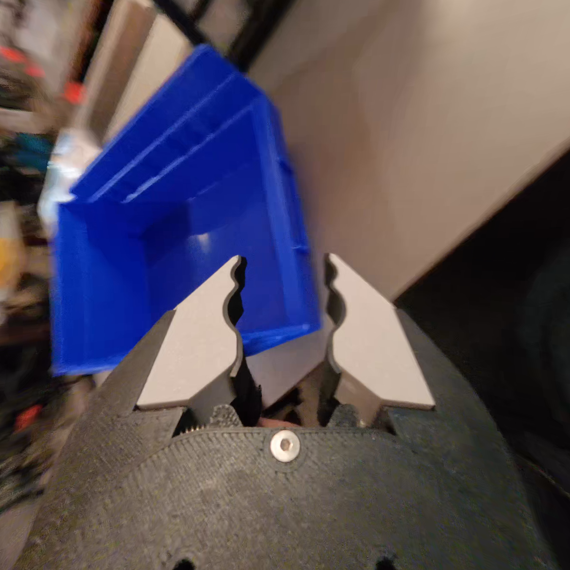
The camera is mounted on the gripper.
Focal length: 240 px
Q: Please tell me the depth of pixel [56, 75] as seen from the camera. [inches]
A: Roughly 52.5 in.
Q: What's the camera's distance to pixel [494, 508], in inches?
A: About 1.8 in.
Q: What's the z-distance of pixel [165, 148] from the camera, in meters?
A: It's roughly 0.239 m from the lens.
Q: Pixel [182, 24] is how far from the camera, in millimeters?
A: It's 227 mm away.
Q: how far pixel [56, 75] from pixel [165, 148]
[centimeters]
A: Around 189.9 cm.
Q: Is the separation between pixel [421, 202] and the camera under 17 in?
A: Yes
